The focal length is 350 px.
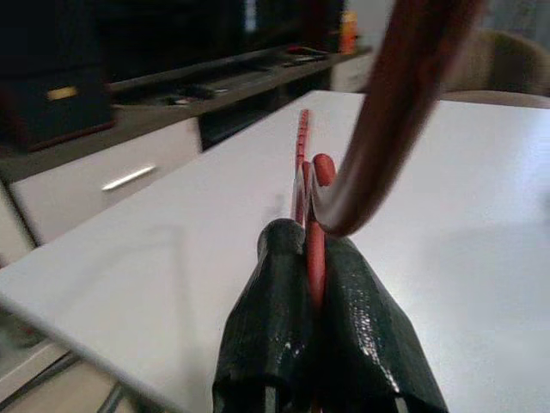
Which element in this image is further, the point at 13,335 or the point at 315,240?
the point at 13,335

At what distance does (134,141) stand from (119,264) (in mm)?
694

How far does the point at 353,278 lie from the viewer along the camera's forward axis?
0.217ft

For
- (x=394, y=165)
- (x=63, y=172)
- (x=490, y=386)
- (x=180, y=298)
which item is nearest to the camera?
(x=394, y=165)

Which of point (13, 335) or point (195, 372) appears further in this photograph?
point (13, 335)

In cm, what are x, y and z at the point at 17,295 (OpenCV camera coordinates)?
(-21.5, 7.4, 28.7)

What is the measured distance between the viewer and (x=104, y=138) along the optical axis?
0.872 m

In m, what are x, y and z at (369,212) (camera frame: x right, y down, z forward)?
(0.016, 0.001, 0.063)

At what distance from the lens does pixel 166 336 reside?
0.809 ft

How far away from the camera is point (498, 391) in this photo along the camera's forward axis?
0.202 meters

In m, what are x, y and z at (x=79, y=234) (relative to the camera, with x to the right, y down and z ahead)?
(-0.200, 0.029, 0.351)

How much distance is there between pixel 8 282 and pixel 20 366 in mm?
743

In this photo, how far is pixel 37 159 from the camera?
789mm

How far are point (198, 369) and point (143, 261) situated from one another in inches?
4.90

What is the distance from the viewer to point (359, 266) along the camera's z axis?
0.229 feet

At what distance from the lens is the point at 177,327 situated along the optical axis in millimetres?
253

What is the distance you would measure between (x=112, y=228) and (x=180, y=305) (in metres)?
0.139

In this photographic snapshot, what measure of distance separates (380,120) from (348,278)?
0.029 m

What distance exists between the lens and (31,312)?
0.885ft

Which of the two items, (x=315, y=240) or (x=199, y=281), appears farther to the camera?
(x=199, y=281)

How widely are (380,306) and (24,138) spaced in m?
0.941

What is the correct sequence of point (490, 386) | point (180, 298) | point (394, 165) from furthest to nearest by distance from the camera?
point (180, 298) → point (490, 386) → point (394, 165)

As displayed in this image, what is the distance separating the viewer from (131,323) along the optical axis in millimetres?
258
